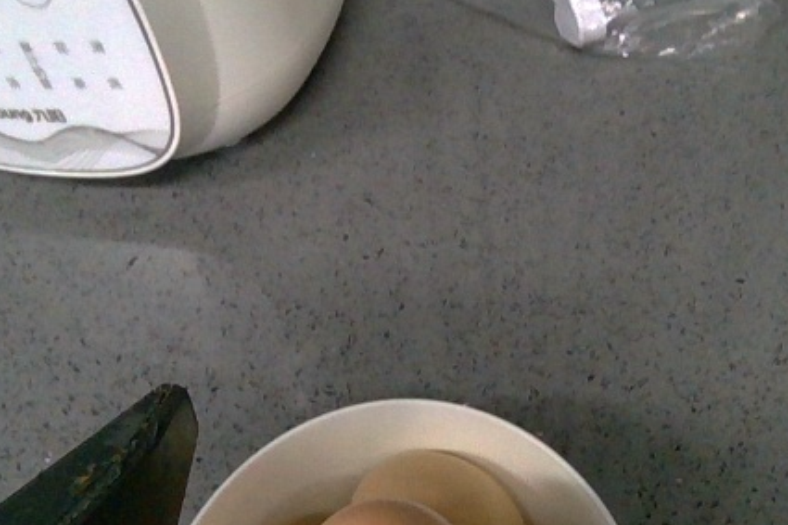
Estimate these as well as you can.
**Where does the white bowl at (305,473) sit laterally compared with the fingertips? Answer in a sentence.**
In the left-right direction, the white bowl at (305,473) is displaced from the claw by 0.042 m left.

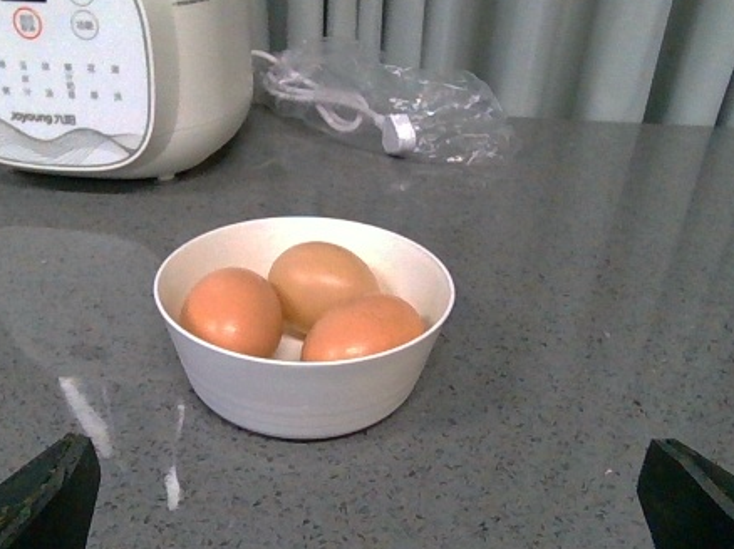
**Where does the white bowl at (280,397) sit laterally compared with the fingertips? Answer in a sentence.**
In the left-right direction, the white bowl at (280,397) is displaced from the claw by 0.016 m left.

